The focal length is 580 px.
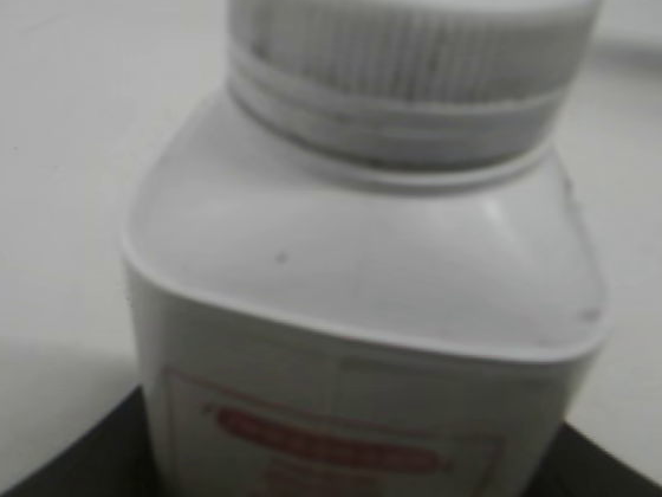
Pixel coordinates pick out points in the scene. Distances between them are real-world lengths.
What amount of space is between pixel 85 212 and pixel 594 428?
0.180 meters

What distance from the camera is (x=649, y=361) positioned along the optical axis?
189 mm

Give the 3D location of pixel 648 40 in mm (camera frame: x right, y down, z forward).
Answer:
(225, -147, 417)

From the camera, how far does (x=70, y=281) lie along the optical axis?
0.186 m

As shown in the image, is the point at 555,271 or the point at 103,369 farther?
the point at 555,271

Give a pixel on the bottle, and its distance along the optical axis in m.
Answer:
(371, 290), 0.198 m

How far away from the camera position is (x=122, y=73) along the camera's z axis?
29.2 cm

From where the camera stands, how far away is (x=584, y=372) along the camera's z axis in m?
0.183

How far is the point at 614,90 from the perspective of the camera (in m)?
0.348

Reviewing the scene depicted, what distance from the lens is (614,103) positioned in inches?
13.13

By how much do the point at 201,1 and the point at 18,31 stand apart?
11.6 centimetres

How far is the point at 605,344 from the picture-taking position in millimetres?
193

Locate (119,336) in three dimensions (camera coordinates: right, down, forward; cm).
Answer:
(-6.3, 2.6, 17.2)

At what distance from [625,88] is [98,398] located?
0.336 metres

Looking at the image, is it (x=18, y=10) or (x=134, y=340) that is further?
(x=18, y=10)

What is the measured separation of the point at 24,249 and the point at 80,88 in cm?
11.6

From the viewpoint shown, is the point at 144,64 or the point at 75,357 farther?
the point at 144,64

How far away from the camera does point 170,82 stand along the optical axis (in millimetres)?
293
